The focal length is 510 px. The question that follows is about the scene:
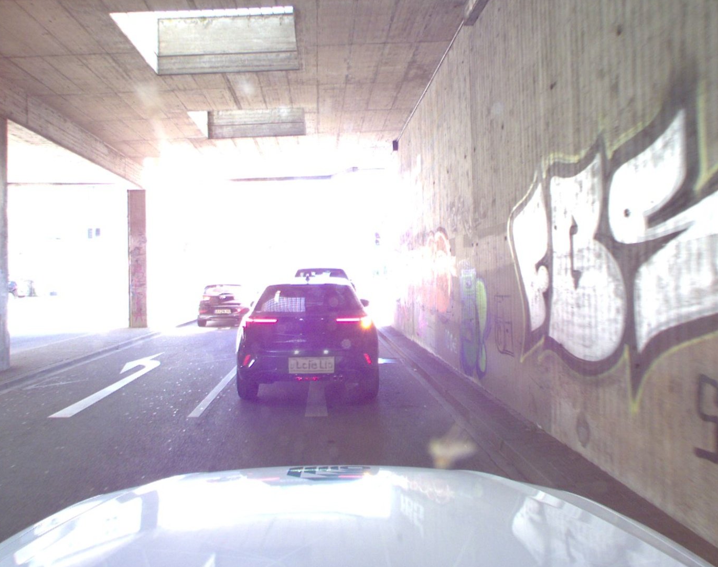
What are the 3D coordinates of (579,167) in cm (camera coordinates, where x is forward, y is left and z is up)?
(412, -171, 90)

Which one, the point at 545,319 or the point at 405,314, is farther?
the point at 405,314

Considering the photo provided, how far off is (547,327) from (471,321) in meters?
2.37

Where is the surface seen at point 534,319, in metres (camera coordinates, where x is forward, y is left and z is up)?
(4.99, -1.65, -0.34)

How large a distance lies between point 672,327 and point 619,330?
55 centimetres

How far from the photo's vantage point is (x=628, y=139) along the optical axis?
3.46m

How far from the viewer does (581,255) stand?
4135mm

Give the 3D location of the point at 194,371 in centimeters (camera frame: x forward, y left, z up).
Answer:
(809, 269, -141)

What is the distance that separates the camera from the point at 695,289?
2.92m

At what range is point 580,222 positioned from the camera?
4114 mm

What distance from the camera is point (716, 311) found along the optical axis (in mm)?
2758

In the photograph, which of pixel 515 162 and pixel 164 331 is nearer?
pixel 515 162

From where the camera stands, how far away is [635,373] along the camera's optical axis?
346cm

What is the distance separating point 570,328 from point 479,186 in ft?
9.04

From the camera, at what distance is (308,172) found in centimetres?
1626

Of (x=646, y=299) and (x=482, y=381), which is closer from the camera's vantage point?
(x=646, y=299)

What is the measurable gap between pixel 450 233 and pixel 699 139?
5.22 metres

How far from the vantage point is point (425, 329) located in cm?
1023

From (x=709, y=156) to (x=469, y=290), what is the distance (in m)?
4.38

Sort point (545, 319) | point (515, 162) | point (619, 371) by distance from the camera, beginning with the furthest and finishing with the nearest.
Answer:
point (515, 162), point (545, 319), point (619, 371)

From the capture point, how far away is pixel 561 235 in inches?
174

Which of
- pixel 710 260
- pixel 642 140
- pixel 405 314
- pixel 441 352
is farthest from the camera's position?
pixel 405 314

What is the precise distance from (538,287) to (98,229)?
5358 centimetres
